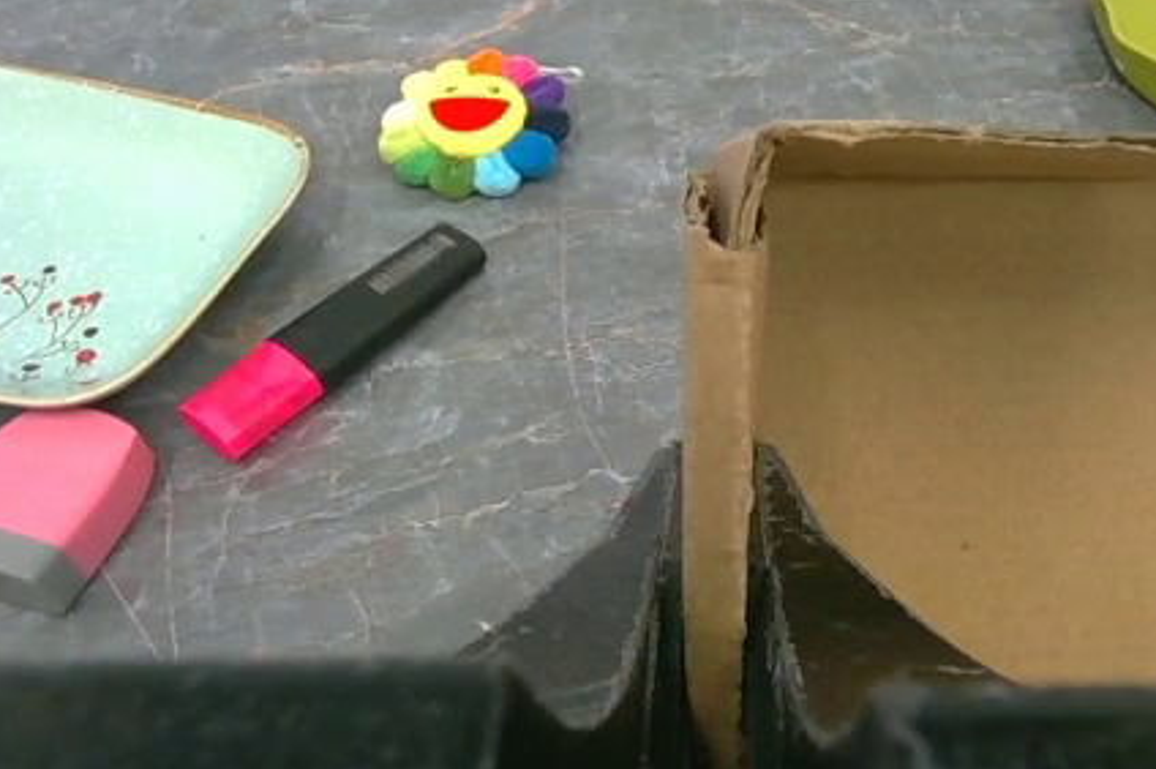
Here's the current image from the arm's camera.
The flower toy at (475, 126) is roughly 6.9 cm across.
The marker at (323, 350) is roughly 2.4 cm across.
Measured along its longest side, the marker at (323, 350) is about 10.5 cm.
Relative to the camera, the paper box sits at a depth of 16.5 cm.
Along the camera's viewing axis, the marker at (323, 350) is 32.5 cm out.
